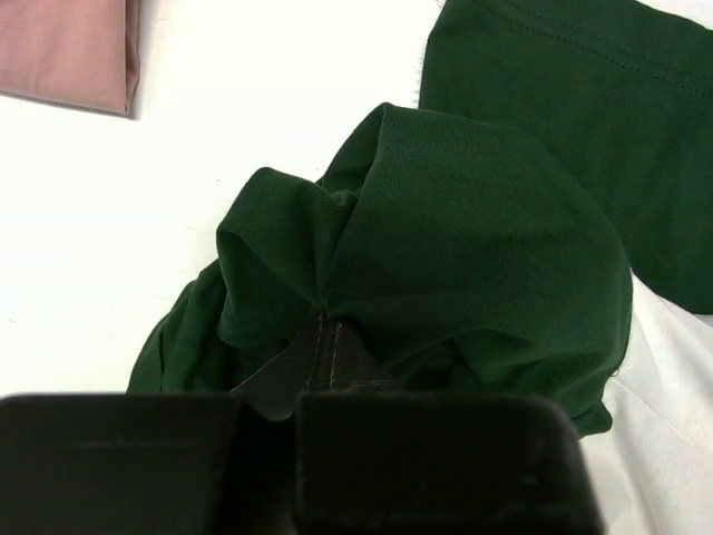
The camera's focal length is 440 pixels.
The bunched green sleeve located at <446, 222> — depth (cm)? Roughly is fine. 13
How far do you reckon the bunched green sleeve located at <446, 222> is from point <650, 31> (cm)? Roughly is fine. 14
What's nearer the camera in this picture, point <39, 340> or point <252, 66>? point <252, 66>
Does point <31, 206> appear closer to the camera than point <650, 31> in this picture? (yes/no) no
what depth is point <494, 176> at
I need it in cm. Roughly is fine. 14
Which is closer to where the photo was taken from, point <582, 291> or point <651, 288>? point <582, 291>
